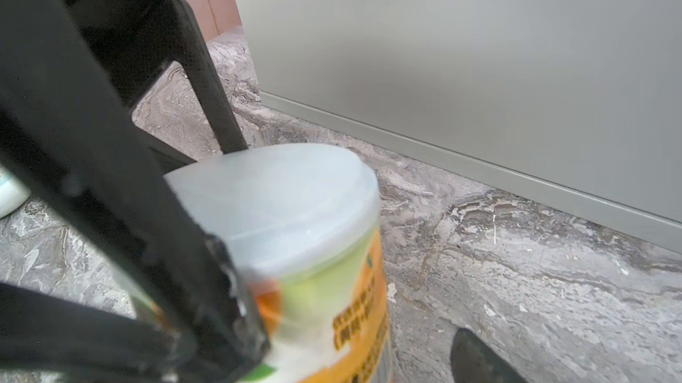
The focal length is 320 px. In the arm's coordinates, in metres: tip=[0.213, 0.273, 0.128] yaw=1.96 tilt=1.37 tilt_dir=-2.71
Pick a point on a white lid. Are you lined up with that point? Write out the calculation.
White lid: pixel (307, 225)
Going straight down, the gripper lands at: (292, 346)
Offset right in the picture ≈ 0.014 m
Offset up in the picture ≈ 0.002 m
Picture right, in the arm's axes = (cos(yaw), sin(yaw)) = (cos(1.96), sin(1.96)) = (-0.379, 0.925)
Picture up, in the arm's axes = (-sin(yaw), cos(yaw)) = (-0.925, -0.379)
Move = offset right · picture right + offset up · picture up = 0.014 · (-0.379, 0.925) + 0.002 · (-0.925, -0.379) = (-0.007, 0.012) m
Goal = tip + move = (0.213, 0.273) + (-0.007, 0.012) = (0.206, 0.285) m
Length of the move = √((-0.007)² + 0.012²) = 0.014 m
Lined up (within 0.02 m)? 0.014 < 0.02, so yes
